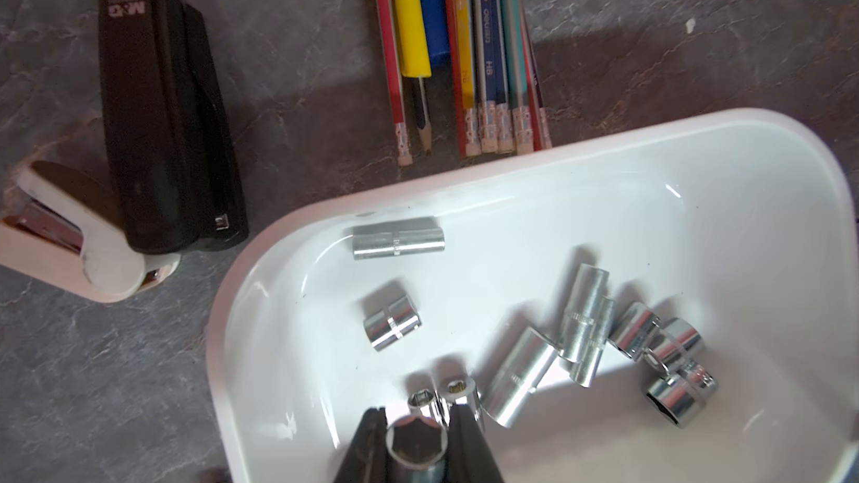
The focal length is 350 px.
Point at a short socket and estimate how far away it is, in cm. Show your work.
Pixel: (634, 331)
Endpoints: (620, 351), (649, 309)
Size in the image = sqrt((649 - 620)**2 + (351 - 309)**2) = 51 px
Actual size ~ 2.6 cm
Depth = focal length * actual size / size in the image = 350 * 2.6 / 51 = 17.8 cm
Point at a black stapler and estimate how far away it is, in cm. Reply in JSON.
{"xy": [171, 157], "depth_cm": 13.0}
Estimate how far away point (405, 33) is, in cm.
15.5
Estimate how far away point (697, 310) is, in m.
0.200
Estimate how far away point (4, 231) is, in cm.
14.5
